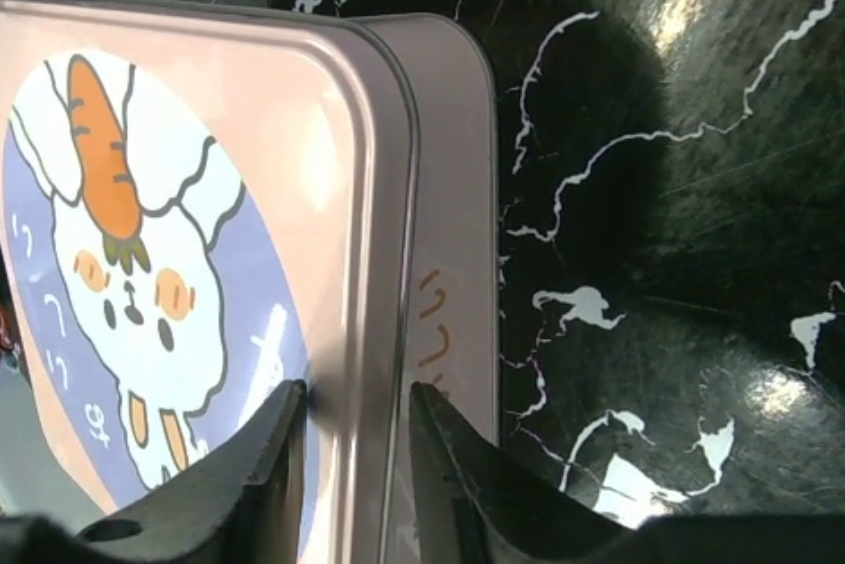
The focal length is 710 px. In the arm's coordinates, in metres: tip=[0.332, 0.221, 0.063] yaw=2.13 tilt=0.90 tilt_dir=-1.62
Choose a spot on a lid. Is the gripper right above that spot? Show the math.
Lid: pixel (200, 167)
Where the gripper would land: (440, 355)
Gap right in the image: about -0.041 m
Gap up in the image: about 0.043 m
Image right, in the arm's axes = (cos(yaw), sin(yaw)) = (cos(2.13), sin(2.13)) = (-0.531, 0.848)
Image up, in the arm's axes = (-sin(yaw), cos(yaw)) = (-0.848, -0.531)
Move = gap right * image right + gap up * image up = -0.041 * (-0.531, 0.848) + 0.043 * (-0.848, -0.531) = (-0.015, -0.058) m
Target = tip + move = (0.332, 0.221) + (-0.015, -0.058) = (0.317, 0.163) m
Distance to move = sqrt((-0.015)^2 + (-0.058)^2) = 0.060 m
Lined up (within 0.02 m)? 0.060 >= 0.02, so no
